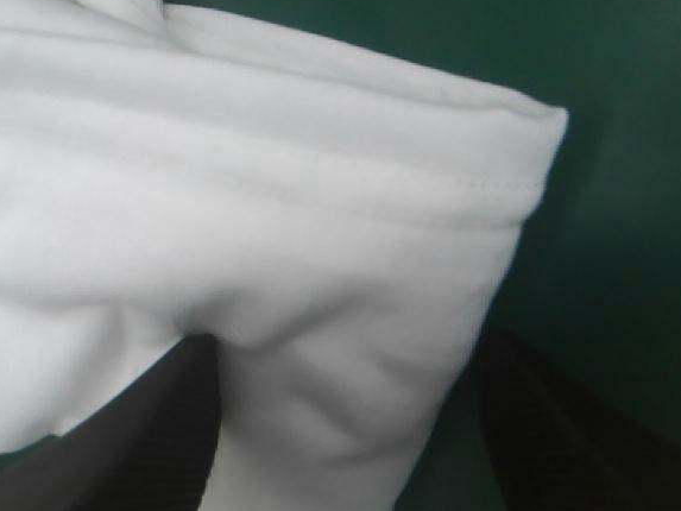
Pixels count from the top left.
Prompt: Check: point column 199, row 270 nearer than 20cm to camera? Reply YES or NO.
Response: YES.

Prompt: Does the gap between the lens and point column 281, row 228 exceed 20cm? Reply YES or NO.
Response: NO.

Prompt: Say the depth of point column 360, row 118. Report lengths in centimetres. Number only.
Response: 11

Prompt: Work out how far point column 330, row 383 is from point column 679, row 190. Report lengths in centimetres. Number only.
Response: 7

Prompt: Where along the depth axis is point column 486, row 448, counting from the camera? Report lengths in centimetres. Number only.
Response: 12

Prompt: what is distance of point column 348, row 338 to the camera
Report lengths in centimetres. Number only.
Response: 12

